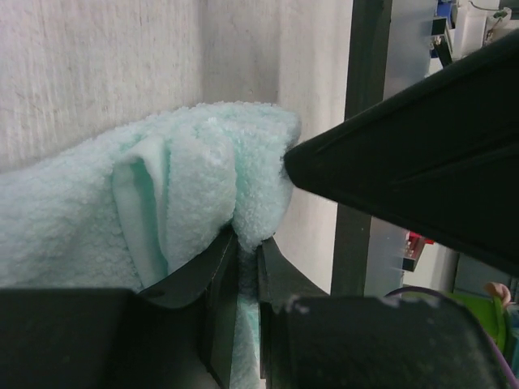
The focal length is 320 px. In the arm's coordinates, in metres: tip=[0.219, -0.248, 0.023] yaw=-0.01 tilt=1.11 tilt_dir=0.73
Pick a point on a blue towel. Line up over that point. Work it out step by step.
Blue towel: at (117, 211)
Where the gripper would land: (222, 228)
Error right in the image: about -0.058 m
Error up in the image: about 0.023 m
Image right, in the arm's axes = (cos(yaw), sin(yaw)) = (cos(-0.01), sin(-0.01)) = (1.000, -0.010)
Image up, in the arm's axes = (-sin(yaw), cos(yaw)) = (0.010, 1.000)
Move = error right * image right + error up * image up = -0.058 * (1.000, -0.010) + 0.023 * (0.010, 1.000) = (-0.058, 0.024) m
Goal = tip + move = (0.219, -0.248) + (-0.058, 0.024) = (0.161, -0.224) m
Distance to move = sqrt((-0.058)^2 + 0.024^2) = 0.063 m
Lined up already (within 0.02 m)? 0.063 >= 0.02, so no
